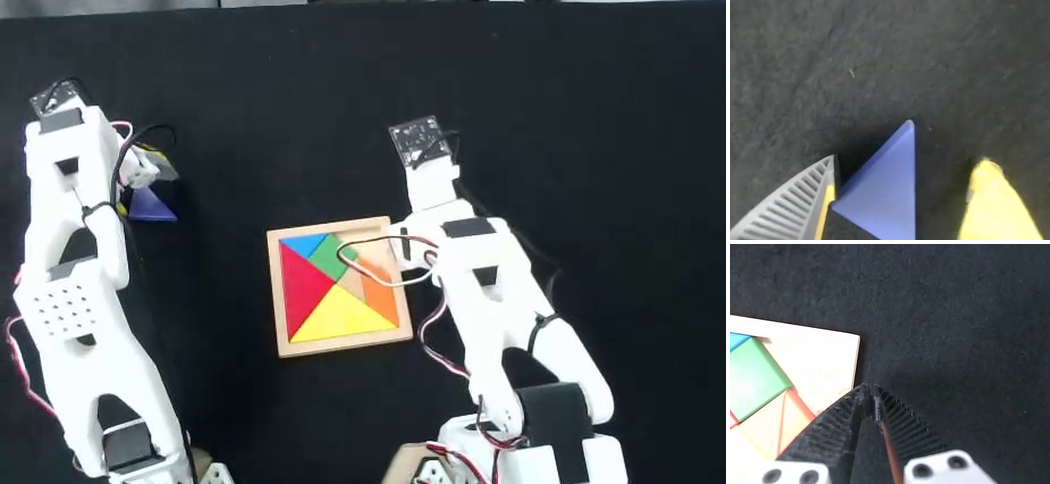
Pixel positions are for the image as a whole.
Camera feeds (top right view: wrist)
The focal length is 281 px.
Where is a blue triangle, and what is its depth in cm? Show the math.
Pixel: (886, 192)
Edges: (841, 190), (914, 190)
Size in pixels = 914 - 841 = 73 px
True size ≈ 3.0 cm
Distance = focal length * true size / size in pixels = 281 * 3.0 / 73 = 11.5 cm
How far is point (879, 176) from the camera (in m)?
0.110
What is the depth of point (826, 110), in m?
0.109
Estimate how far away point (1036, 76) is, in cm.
10.7
